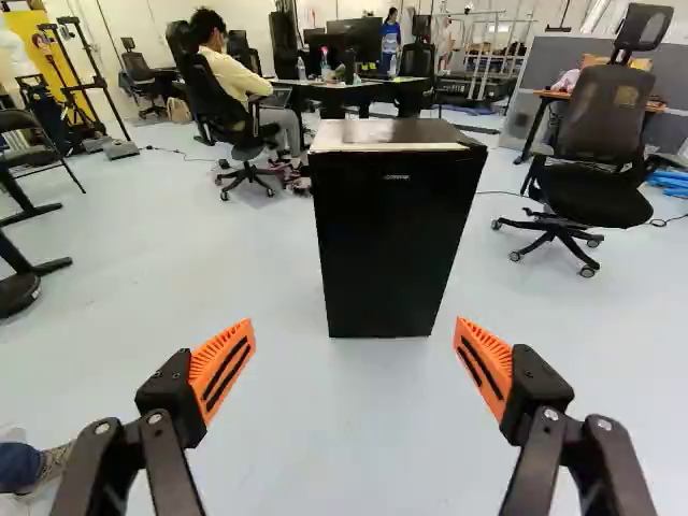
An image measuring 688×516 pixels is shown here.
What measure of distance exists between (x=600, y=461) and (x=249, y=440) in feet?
3.34

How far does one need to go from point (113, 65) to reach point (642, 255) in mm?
7927

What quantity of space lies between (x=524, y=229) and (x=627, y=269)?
0.61 meters

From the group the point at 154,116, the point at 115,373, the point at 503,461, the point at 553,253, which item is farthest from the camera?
the point at 154,116

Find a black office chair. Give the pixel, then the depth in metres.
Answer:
[597,161], 1.405 metres

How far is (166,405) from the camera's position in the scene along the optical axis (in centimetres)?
10.8

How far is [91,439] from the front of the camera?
0.09 metres

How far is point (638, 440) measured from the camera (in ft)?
2.74

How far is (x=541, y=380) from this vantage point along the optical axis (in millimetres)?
118

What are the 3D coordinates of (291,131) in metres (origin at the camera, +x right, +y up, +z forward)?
(-0.584, 1.277, 2.386)

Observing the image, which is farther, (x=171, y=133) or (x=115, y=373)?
(x=171, y=133)

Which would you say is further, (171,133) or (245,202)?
(171,133)

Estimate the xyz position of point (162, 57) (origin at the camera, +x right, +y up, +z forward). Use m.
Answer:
(-3.719, 4.100, 4.840)

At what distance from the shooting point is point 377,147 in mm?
678

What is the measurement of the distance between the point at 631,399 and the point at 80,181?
4714 millimetres

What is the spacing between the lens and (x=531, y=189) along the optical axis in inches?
59.62

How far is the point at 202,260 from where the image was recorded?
161.7cm

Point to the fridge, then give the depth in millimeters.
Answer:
[392,242], 831 millimeters

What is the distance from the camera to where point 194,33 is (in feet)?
4.92
